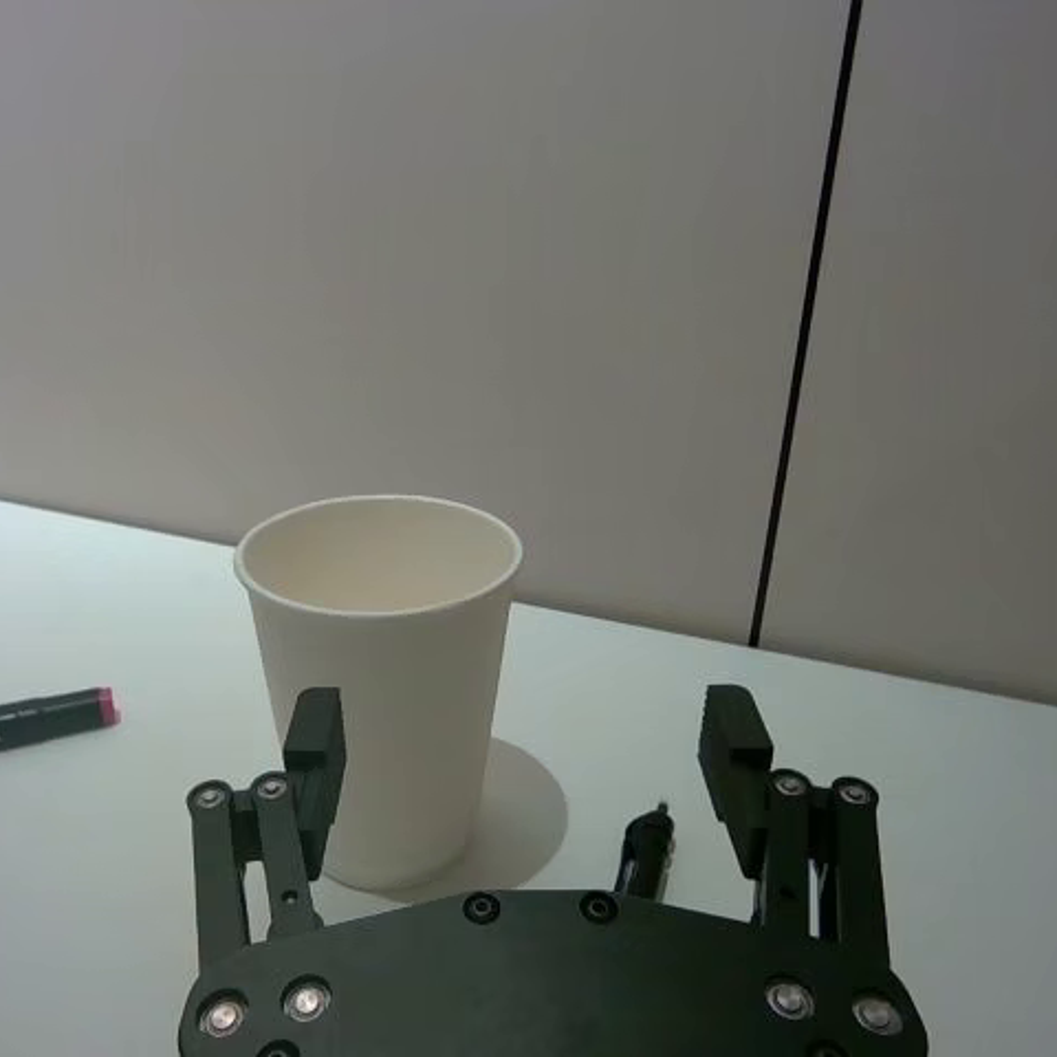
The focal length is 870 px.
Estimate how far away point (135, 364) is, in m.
0.513
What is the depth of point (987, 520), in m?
0.378
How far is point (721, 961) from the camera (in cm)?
10.7
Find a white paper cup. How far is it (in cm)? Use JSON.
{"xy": [379, 593], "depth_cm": 30.9}
